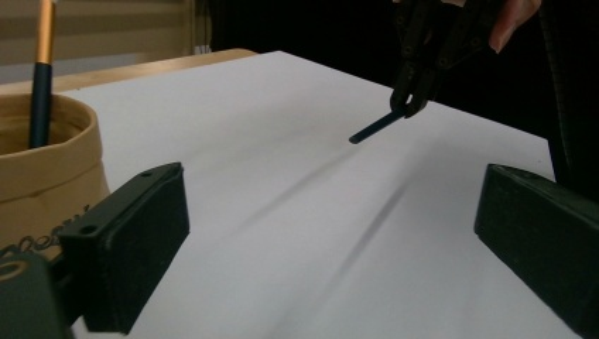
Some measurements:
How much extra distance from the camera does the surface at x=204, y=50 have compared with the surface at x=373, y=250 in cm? 164.3
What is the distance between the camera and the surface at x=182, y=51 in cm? 181.7
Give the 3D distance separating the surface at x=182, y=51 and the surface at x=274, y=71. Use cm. 155.1
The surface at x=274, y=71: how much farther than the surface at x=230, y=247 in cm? 31.9
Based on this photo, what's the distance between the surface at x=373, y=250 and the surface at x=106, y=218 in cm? 18.5
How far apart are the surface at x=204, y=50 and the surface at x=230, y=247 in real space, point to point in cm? 191.2
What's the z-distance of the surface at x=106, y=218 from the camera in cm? 6.2
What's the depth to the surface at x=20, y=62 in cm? 121.8
